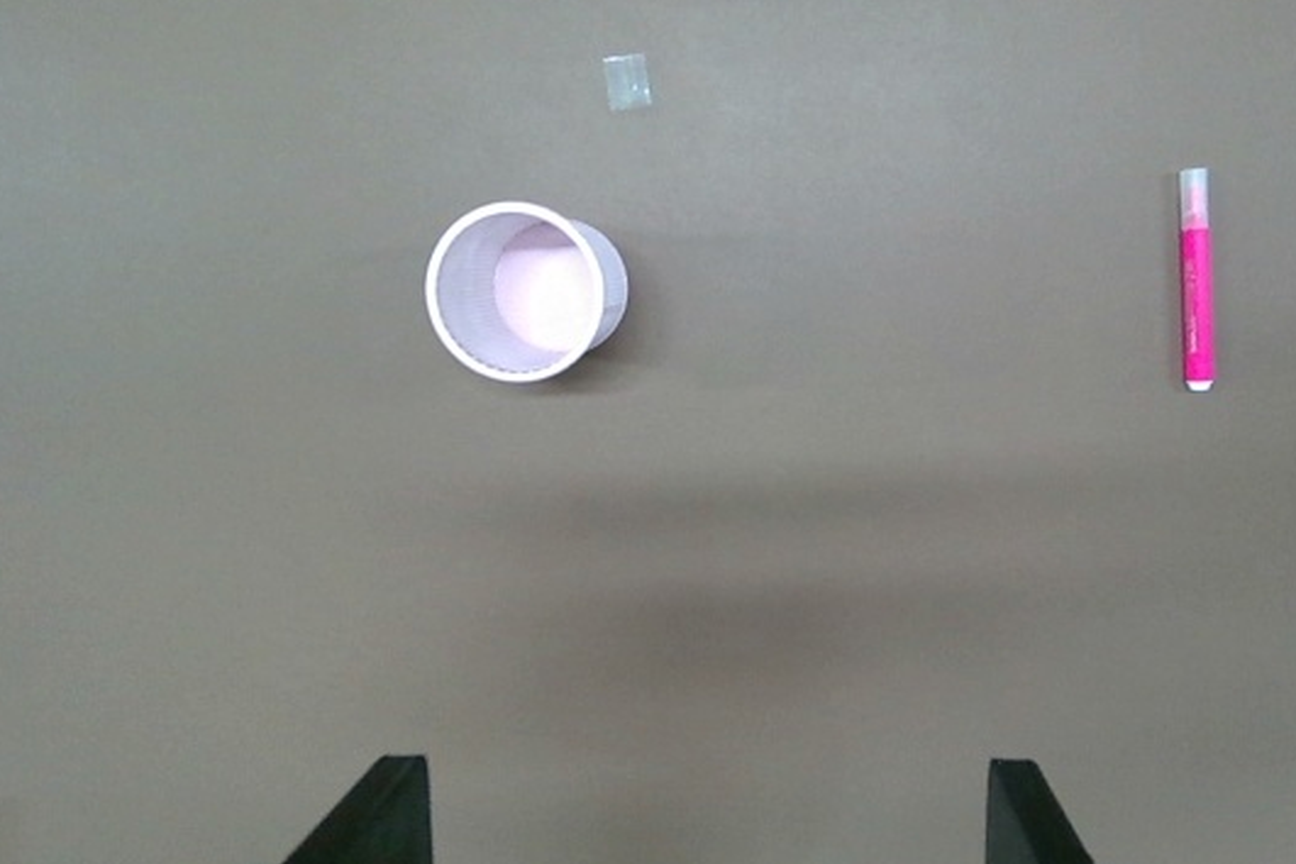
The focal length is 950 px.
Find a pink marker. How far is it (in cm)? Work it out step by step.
Location: (1194, 179)
Edges: (1195, 169), (1199, 389)
Span in pixels = √((1199 - 1195)² + (389 - 169)²) = 220 px
Real span ≈ 13.1 cm
Depth = focal length × real span / span in pixels = 950 × 13.1 / 220 = 56.6 cm
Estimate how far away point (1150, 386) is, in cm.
58.0
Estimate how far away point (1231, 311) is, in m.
0.572
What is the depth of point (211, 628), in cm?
60.8
